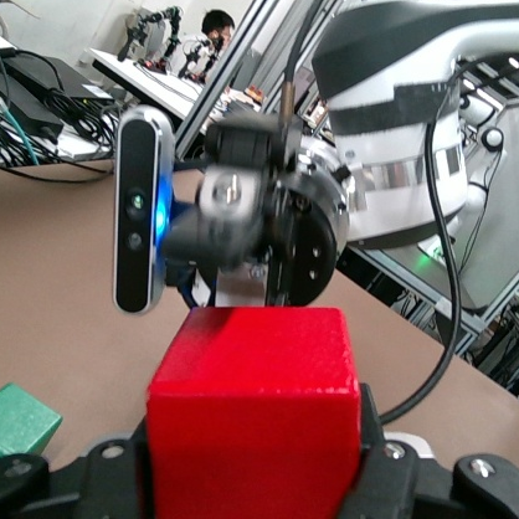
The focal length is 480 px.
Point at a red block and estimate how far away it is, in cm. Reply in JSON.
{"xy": [255, 414], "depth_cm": 10.9}
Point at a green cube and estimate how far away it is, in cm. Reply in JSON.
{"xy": [11, 422], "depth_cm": 33.7}
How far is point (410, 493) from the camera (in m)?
0.098
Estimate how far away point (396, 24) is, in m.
0.330
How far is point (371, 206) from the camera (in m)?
0.349
